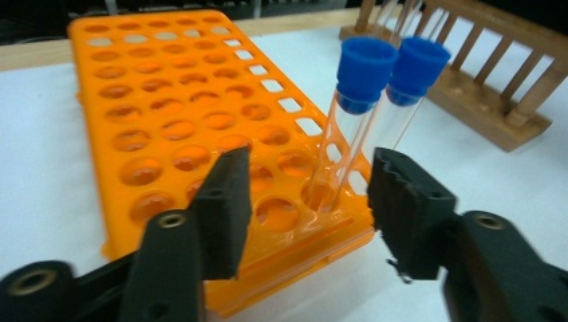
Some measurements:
Does hugging the left side of the frame give less or more clearance from the blue cap at pixel <370, 55> than hugging the right side?
=> more
If air were blown at the blue cap at pixel <370, 55> from the photo's middle outward, which way would the blue cap at pixel <370, 55> be pushed, left or right?
=> right
